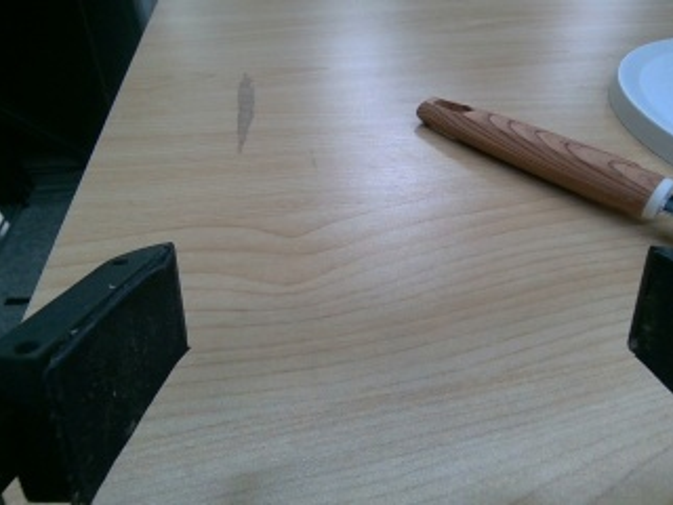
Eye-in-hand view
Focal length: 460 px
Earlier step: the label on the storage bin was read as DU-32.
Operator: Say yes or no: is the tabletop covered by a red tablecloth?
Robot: No, the light wood-grain surface is bare.
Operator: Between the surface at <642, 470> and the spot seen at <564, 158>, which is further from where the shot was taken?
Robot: the spot seen at <564, 158>
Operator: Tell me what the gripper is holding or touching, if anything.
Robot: The gripper isn't holding anything; its jaws are open and apart.
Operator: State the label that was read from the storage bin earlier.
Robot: DU-32
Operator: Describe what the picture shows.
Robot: Two dark gripper jaws are open above a light wood-grain tabletop, with a brown wood-patterned handle and part of a round white object at the right.
